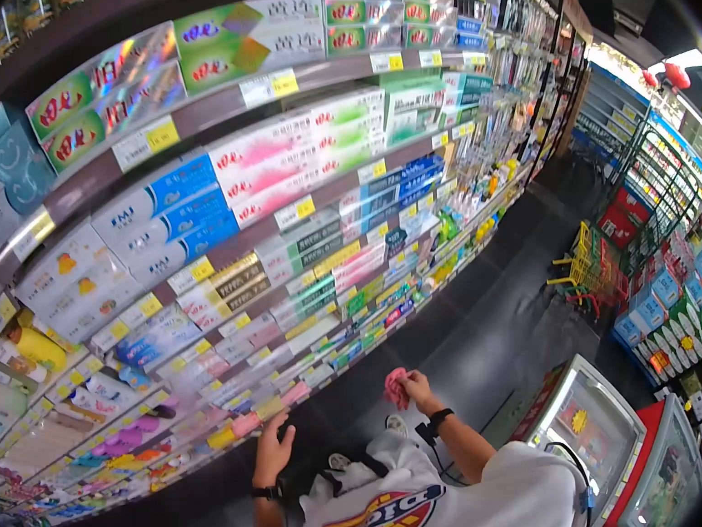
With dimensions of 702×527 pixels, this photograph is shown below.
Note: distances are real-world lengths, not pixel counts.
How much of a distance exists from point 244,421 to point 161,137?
4.491 feet

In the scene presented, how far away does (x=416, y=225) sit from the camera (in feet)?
3.478

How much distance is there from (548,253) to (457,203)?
145.7 centimetres

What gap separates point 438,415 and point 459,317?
1.566 m

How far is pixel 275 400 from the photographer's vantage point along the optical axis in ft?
4.098

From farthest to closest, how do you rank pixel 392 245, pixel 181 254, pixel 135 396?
pixel 392 245 > pixel 135 396 > pixel 181 254

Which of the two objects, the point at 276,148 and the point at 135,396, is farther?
the point at 135,396

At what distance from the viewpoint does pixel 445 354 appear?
1879 millimetres

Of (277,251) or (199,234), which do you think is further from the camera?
(277,251)

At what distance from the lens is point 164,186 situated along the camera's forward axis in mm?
315

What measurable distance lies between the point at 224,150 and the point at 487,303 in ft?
7.404

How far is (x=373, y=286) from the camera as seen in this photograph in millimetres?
1171

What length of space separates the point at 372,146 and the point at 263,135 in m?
0.266

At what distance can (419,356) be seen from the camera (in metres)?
1.781

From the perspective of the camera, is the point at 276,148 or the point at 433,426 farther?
the point at 433,426

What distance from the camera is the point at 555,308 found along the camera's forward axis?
6.197ft

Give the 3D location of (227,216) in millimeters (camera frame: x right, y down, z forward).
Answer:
(-202, -78, 421)

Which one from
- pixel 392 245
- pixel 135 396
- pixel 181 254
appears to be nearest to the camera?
pixel 181 254

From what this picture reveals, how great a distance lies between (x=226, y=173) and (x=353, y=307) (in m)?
0.850

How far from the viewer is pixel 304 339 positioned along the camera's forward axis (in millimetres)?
1019

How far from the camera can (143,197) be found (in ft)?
0.975

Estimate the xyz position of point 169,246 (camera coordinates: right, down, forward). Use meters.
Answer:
(-0.286, -0.028, 0.374)

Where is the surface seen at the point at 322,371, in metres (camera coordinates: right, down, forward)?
(-0.147, 0.574, 1.405)
